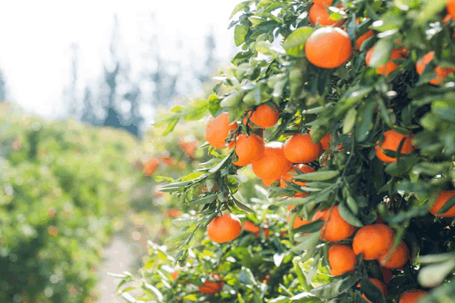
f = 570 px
Q: I want to know how far point (224,125) is from the green leaf at (317,176). Roughly is fine.
A: 17 centimeters.
Q: Estimate depth: the green leaf at (317,176). Roughly is fine.
A: 84 centimeters.
Q: Does the camera see the ripe orange at (328,47) from a shorter distance than point (217,226)? Return a boolean.
A: True
Q: is point (224,125) further away than 200 centimeters from cam
Return a boolean.
A: False
Q: Measure the straight-line distance from point (321,130) to the ripe orange at (328,47). Roughly is fine.
A: 14 centimeters.
Q: Say the depth of point (321,130). Roughly is fine.
A: 85 centimeters.
